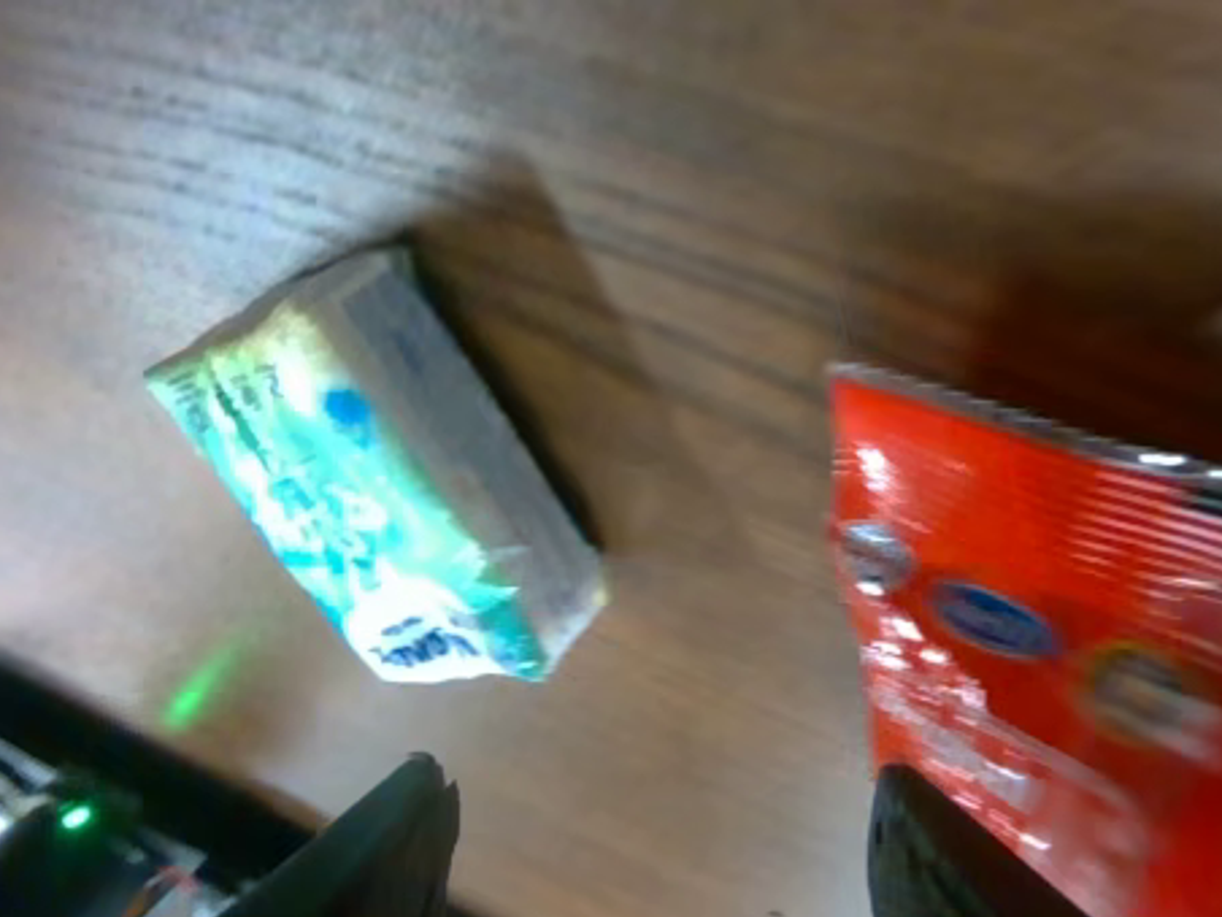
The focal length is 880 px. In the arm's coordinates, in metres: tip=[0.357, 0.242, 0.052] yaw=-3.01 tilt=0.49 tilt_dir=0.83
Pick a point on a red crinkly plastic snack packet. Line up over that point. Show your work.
Red crinkly plastic snack packet: at (1193, 650)
Where the gripper would land: (803, 467)
Offset right in the picture: about 0.050 m
Offset up in the picture: about 0.012 m, after correcting for the viewing angle (in raw pixels, the point is below the landing spot)
Picture right, in the arm's axes = (cos(yaw), sin(yaw)) = (cos(-3.01), sin(-3.01)) = (-0.991, -0.131)
Picture up, in the arm's axes = (-sin(yaw), cos(yaw)) = (0.131, -0.991)
Move = offset right * picture right + offset up * picture up = 0.050 * (-0.991, -0.131) + 0.012 * (0.131, -0.991) = (-0.048, -0.018) m
Goal = tip + move = (0.357, 0.242) + (-0.048, -0.018) = (0.309, 0.224) m
Length of the move = sqrt((-0.048)^2 + (-0.018)^2) = 0.051 m
Lined up before the move (within 0.02 m)? 0.051 >= 0.02, so no
